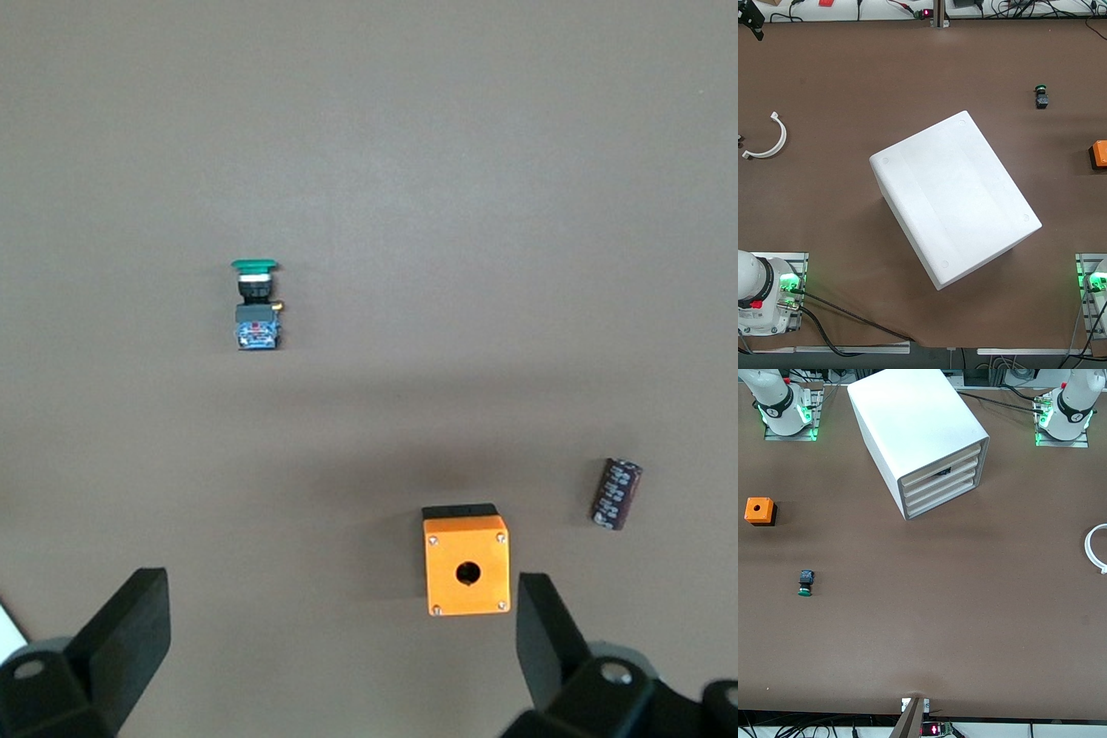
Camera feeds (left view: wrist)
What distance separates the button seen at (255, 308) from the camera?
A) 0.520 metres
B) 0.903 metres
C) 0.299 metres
A) 0.520 metres
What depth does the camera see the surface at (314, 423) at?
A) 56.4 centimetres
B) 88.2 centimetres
A) 56.4 centimetres
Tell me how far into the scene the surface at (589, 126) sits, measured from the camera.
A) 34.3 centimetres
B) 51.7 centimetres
B) 51.7 centimetres
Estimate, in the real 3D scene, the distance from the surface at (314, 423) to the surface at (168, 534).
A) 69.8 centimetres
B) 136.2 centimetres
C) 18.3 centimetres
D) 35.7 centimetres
C) 18.3 centimetres
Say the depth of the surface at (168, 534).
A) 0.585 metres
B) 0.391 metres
A) 0.585 metres
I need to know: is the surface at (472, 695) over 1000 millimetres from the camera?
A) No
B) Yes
A) No
